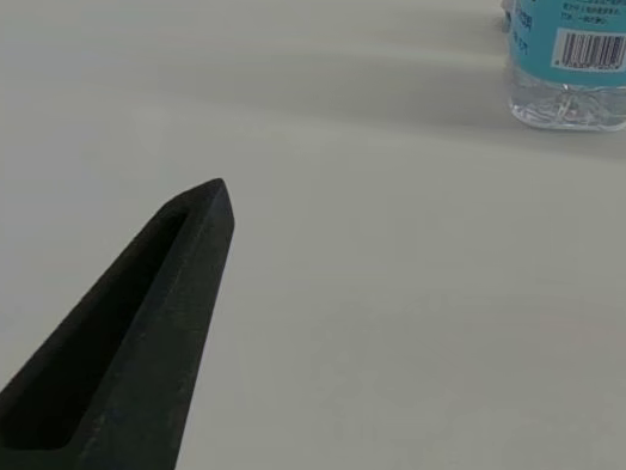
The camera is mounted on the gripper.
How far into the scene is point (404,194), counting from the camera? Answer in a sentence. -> Point (404,194) appears at a camera distance of 29.6 cm.
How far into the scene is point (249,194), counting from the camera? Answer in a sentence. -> Point (249,194) appears at a camera distance of 29.9 cm.
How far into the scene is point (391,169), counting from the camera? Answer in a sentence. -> Point (391,169) appears at a camera distance of 30.9 cm.
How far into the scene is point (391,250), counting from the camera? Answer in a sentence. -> Point (391,250) appears at a camera distance of 27.2 cm.
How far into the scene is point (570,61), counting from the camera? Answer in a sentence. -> Point (570,61) appears at a camera distance of 30.3 cm.
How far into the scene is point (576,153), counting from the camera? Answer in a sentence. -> Point (576,153) appears at a camera distance of 31.5 cm.
